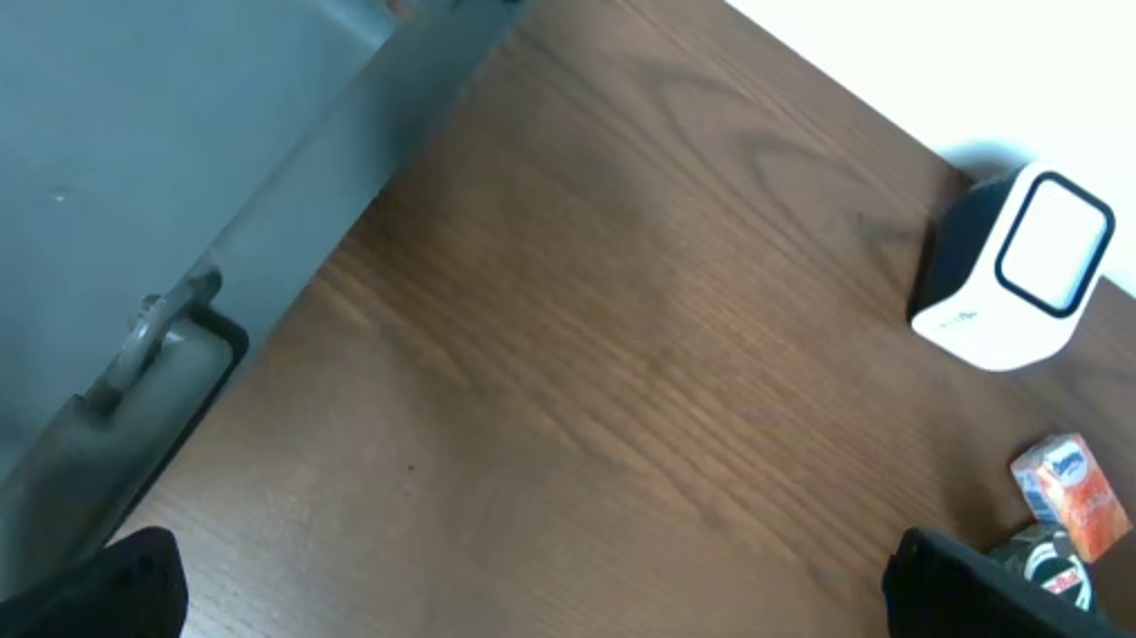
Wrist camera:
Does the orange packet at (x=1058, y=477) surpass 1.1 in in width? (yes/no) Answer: Yes.
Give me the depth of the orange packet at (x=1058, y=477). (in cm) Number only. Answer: 49.0
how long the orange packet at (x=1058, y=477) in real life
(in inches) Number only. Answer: 3.1
